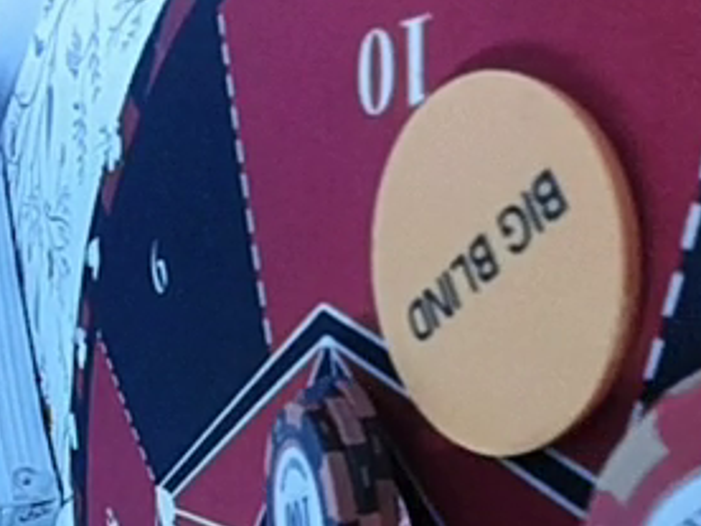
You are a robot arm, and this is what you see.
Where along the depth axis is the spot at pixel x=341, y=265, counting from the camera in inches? 5.7 in
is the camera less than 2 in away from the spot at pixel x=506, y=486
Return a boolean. False
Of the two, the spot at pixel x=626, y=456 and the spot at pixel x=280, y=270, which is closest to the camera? The spot at pixel x=626, y=456
